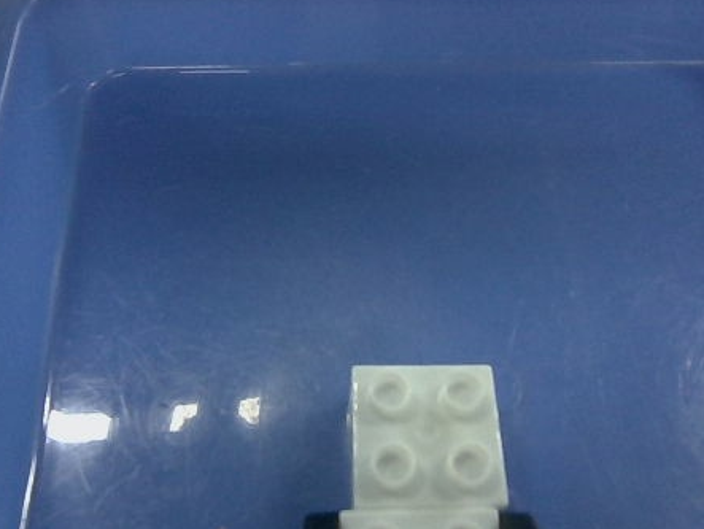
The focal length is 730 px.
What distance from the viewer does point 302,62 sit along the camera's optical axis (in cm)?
24.1

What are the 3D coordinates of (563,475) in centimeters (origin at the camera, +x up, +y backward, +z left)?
(-5.0, -17.2, -5.0)

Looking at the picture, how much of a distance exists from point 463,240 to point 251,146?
0.229ft

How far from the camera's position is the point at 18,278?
0.18 m

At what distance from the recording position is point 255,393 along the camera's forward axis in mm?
180

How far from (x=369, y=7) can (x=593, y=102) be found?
0.08 meters

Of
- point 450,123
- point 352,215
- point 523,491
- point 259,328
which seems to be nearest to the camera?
point 523,491

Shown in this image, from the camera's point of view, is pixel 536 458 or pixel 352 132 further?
pixel 352 132

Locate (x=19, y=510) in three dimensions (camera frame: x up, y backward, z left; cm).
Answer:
(-5.4, -16.2, 7.3)

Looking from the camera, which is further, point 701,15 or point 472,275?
point 701,15

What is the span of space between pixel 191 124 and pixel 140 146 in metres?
0.02

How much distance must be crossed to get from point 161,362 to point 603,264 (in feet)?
0.40

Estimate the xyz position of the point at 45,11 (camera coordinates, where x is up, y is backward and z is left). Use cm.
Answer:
(7.2, -21.3, 8.7)

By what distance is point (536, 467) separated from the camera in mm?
172

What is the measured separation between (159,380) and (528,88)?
0.15m

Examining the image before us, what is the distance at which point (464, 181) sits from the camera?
0.22m

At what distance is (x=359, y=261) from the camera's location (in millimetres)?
202

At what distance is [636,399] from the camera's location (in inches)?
7.20

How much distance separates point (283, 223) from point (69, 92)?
3.09 inches

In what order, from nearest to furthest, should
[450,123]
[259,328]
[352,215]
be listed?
[259,328], [352,215], [450,123]

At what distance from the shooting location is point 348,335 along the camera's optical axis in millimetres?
190

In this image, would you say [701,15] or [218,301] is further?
[701,15]

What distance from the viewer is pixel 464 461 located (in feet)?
0.49
